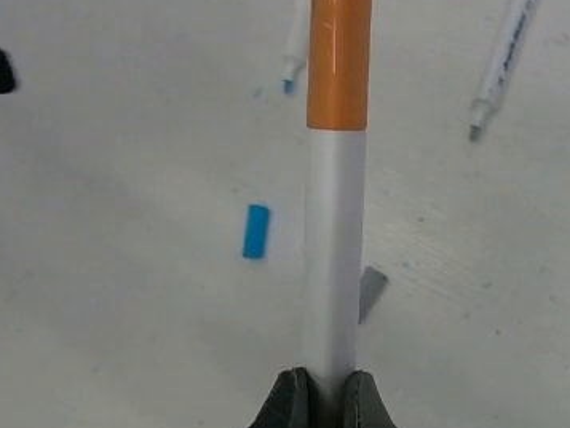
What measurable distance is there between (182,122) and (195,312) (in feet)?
0.42

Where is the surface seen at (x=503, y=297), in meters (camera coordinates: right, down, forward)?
(0.108, 0.041, 0.301)

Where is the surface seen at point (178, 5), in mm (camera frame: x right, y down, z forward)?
(-73, -143, 457)

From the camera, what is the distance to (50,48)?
50.2 centimetres

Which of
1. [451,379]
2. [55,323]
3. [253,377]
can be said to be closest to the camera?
[451,379]

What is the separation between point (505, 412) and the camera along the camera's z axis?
284 millimetres

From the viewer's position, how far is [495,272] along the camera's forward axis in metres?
0.31

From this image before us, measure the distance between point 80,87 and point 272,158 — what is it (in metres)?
0.18

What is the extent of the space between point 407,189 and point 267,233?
8.6 centimetres

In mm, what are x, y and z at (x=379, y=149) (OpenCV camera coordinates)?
(53, -36, 356)

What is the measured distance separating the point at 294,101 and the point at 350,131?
269 mm

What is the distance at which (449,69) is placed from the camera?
352mm

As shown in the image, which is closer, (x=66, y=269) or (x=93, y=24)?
(x=66, y=269)

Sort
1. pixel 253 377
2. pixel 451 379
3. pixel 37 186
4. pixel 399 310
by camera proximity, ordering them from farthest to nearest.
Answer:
pixel 37 186 > pixel 253 377 > pixel 399 310 > pixel 451 379

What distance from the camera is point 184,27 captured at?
0.45 m

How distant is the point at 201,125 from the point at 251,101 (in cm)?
3.7

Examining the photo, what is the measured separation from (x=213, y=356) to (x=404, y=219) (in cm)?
13.5

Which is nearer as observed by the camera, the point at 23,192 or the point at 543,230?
the point at 543,230

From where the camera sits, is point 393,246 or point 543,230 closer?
point 543,230

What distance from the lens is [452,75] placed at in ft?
1.15

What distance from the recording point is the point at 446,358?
304 mm

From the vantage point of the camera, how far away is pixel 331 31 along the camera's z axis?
0.408ft

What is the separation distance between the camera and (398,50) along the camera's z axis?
0.37 meters
